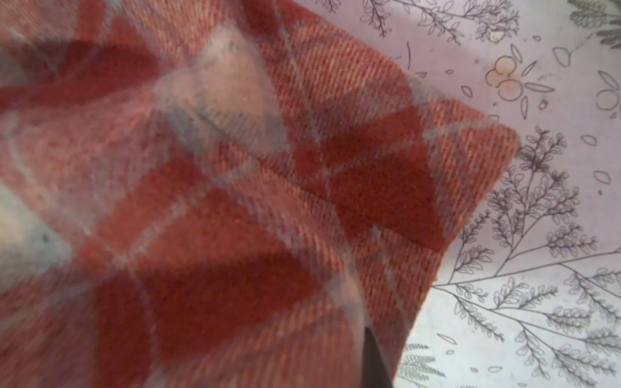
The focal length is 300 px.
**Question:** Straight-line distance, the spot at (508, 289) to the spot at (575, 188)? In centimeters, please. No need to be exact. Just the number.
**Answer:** 5

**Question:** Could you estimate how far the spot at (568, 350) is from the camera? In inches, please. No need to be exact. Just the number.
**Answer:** 5

